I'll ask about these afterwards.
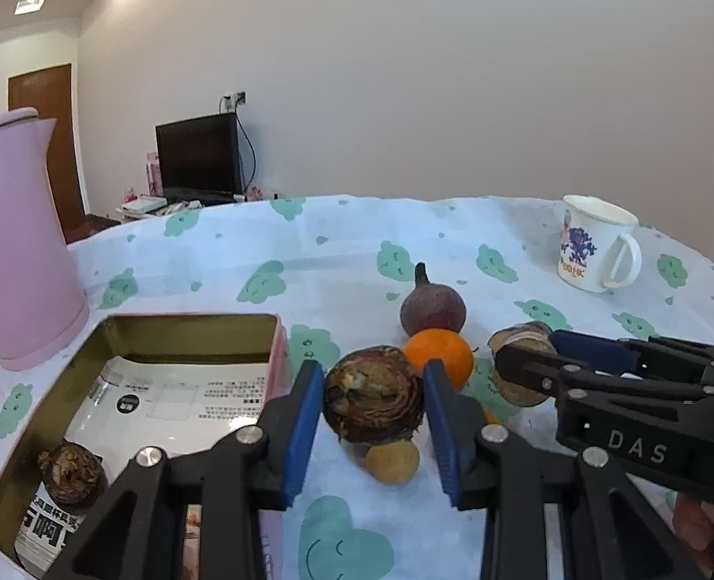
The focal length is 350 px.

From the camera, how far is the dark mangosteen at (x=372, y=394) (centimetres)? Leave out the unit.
11.2
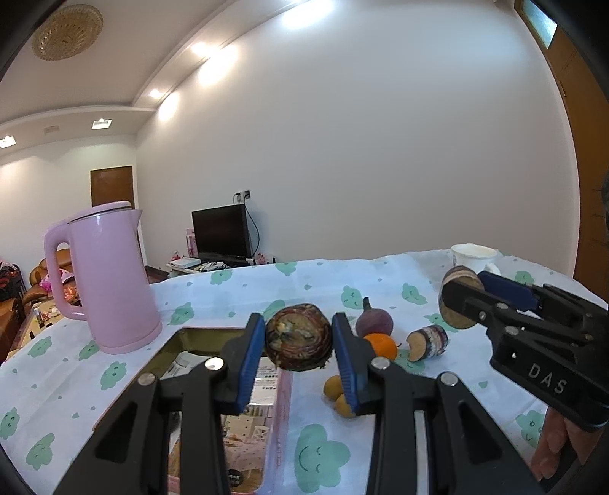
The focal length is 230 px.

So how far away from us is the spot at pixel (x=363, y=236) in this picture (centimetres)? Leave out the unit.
141.0
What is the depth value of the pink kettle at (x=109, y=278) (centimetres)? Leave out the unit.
25.7
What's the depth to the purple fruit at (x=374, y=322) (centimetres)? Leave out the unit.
26.9
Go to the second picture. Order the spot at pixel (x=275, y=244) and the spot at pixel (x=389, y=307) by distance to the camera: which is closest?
spot at pixel (x=389, y=307)
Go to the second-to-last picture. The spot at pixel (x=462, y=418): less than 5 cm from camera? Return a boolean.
false
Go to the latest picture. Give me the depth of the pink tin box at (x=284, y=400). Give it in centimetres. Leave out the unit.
17.1
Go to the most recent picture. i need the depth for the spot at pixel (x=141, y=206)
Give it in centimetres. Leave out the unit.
329.8
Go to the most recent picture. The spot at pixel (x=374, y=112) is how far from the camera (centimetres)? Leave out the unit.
115.5
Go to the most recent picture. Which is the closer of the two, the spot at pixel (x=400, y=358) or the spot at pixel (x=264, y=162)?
spot at pixel (x=400, y=358)
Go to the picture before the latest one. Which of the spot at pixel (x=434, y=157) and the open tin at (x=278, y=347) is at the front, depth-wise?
open tin at (x=278, y=347)
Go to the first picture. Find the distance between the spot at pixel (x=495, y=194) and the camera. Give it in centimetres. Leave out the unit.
121.2
